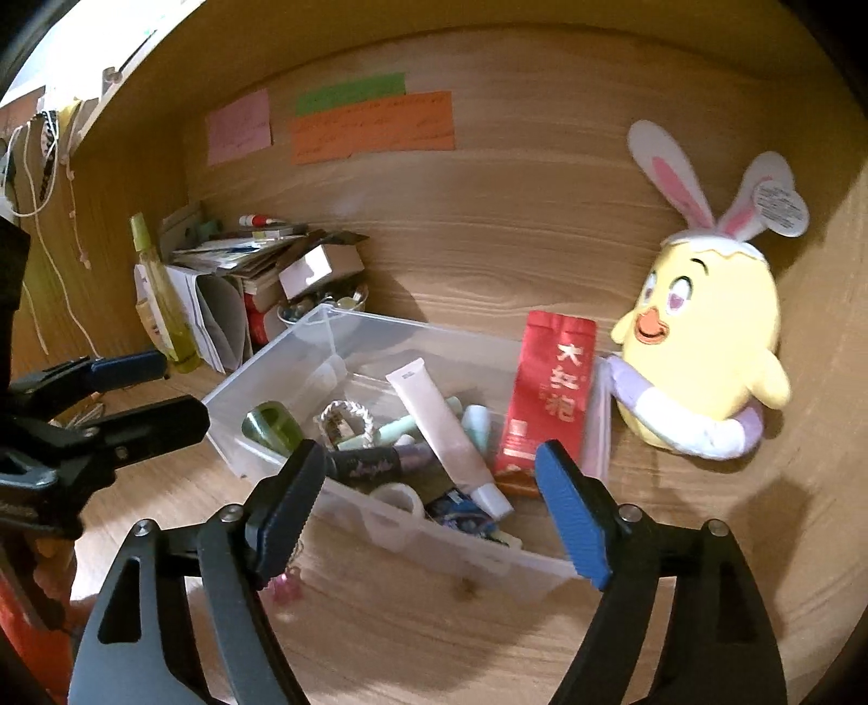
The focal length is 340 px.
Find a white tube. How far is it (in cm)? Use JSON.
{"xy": [440, 418], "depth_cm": 24.3}
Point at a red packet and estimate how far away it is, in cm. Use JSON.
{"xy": [548, 396], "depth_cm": 22.4}
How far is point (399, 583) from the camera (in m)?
0.17
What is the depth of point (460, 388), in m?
0.29
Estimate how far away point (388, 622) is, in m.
0.15
